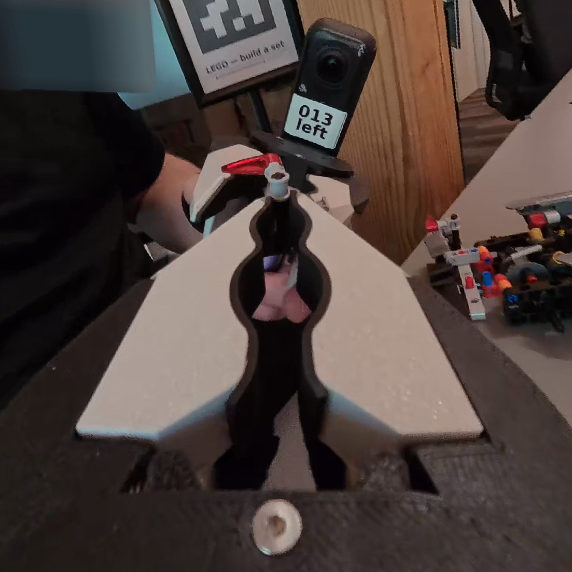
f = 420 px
farther from camera: the spot at pixel (x=157, y=427) or the spot at pixel (x=495, y=14)? Answer in a sentence.
The spot at pixel (x=495, y=14) is farther.
Determine the distance from the spot at pixel (x=225, y=444) to the spot at pixel (x=495, y=14). (in m) Tell me briefly.
Roughly 2.260 m in a straight line.
What's the depth to the spot at pixel (x=335, y=65) (m)? Answer in a sentence.
It's roughly 0.250 m from the lens.
How far from the camera would you say the spot at pixel (x=291, y=438) is (m)? Tell me briefly.
Maybe 0.243 m.
